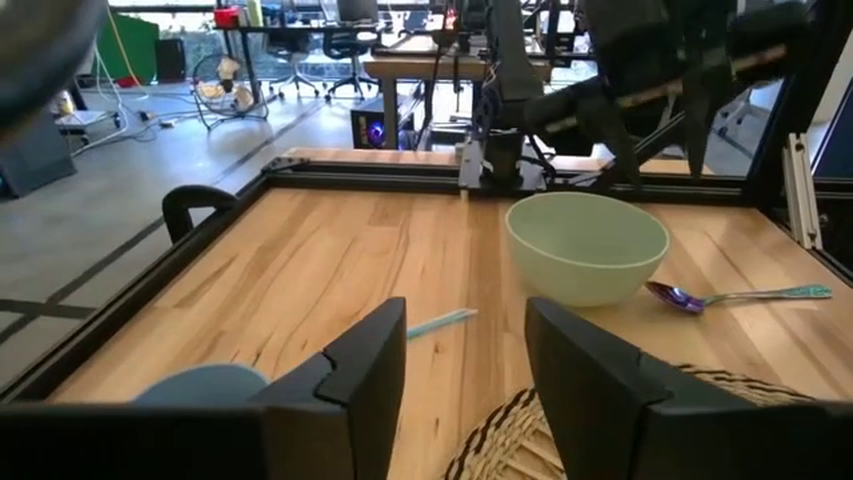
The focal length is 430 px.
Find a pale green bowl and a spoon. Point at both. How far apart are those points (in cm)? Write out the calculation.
Pale green bowl: pixel (588, 242), depth: about 49.7 cm
Spoon: pixel (673, 295), depth: about 43.1 cm
Difference across the image: about 8.2 cm
Depth difference = 49.7 - 43.1 = 6.6 cm
Distance = sqrt(difference across the image^2 + depth difference^2) = sqrt(8.2^2 + 6.6^2) = 10.5 cm
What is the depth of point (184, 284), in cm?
47.6
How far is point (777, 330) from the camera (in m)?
0.405
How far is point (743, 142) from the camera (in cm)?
333.4
